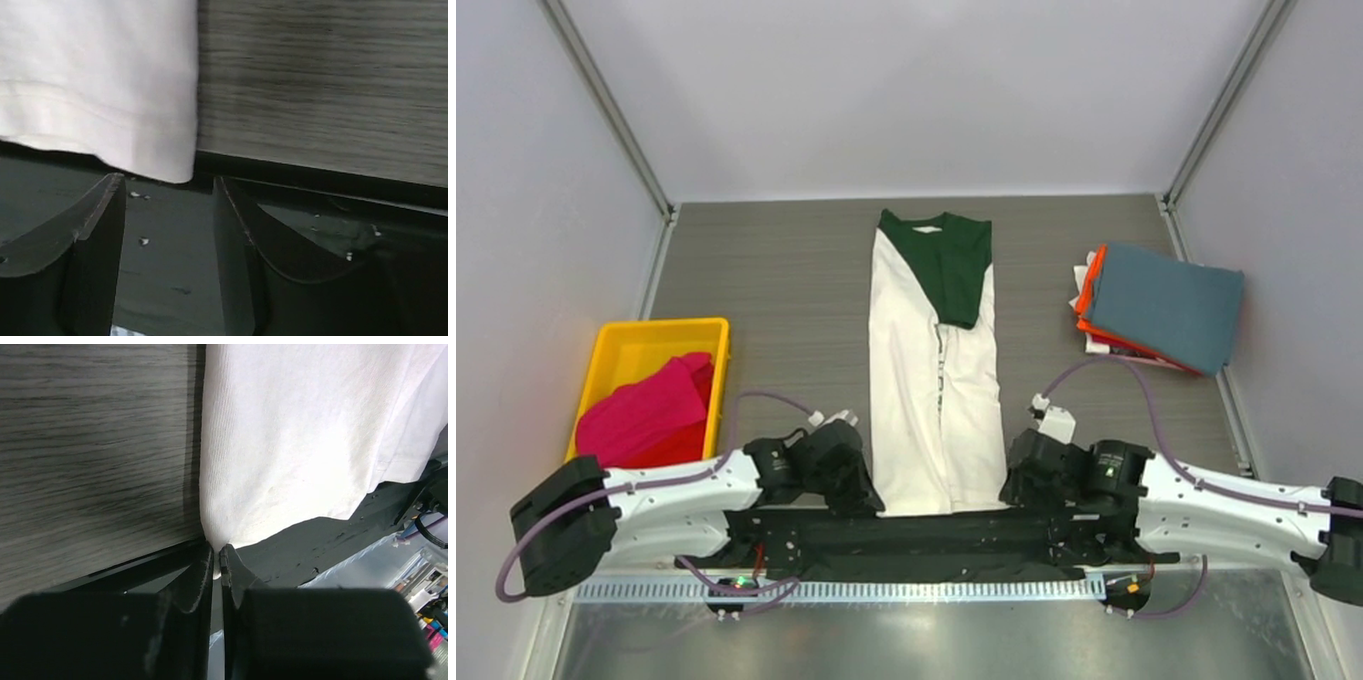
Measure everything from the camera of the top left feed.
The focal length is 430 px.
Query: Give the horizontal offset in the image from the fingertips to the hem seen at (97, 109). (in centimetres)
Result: Probably 2.9 centimetres left.
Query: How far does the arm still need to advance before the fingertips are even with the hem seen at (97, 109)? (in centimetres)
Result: 4.0 centimetres forward.
